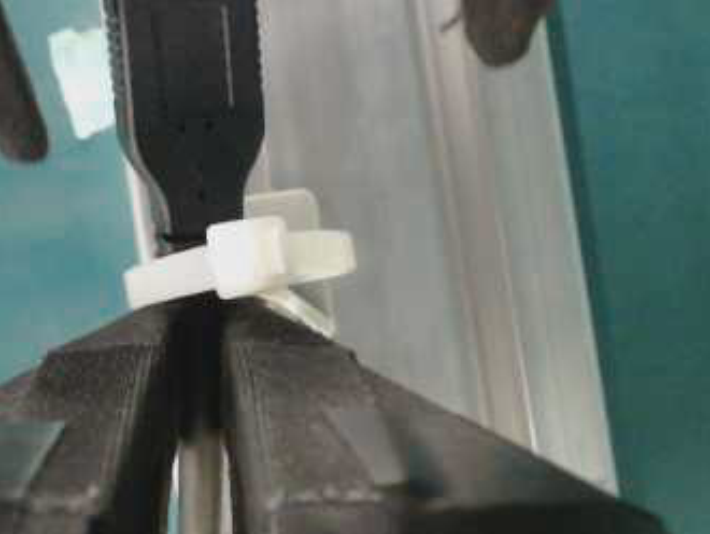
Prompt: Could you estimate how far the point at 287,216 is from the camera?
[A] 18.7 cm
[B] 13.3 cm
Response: A

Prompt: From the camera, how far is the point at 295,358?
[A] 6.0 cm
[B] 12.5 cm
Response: B

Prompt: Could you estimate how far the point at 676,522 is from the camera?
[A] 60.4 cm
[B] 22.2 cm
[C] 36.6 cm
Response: B

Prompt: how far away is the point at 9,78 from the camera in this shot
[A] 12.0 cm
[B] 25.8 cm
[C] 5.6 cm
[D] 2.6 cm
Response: A

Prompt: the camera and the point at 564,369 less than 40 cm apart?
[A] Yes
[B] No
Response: A

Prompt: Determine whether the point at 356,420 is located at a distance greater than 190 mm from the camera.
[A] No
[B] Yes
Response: A

